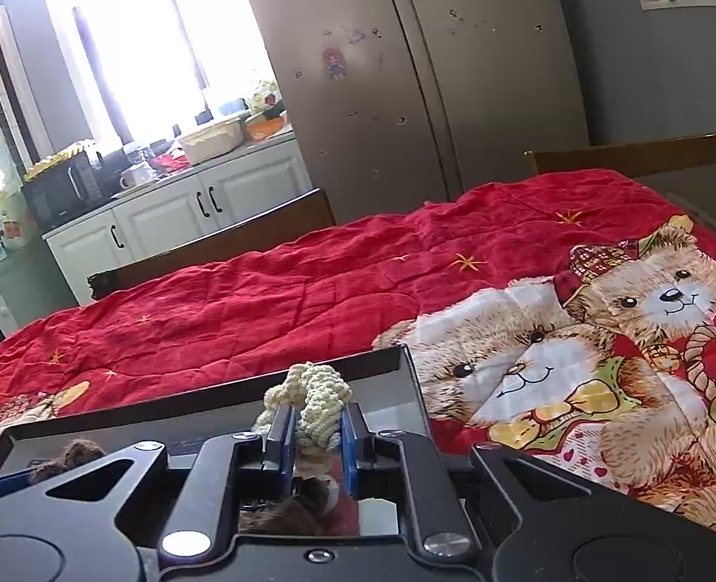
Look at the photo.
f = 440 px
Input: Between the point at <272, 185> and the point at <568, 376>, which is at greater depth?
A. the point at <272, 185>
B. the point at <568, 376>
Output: A. the point at <272, 185>
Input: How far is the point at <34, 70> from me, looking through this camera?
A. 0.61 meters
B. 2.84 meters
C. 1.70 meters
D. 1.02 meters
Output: C. 1.70 meters
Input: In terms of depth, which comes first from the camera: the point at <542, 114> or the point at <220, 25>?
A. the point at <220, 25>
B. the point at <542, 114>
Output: B. the point at <542, 114>
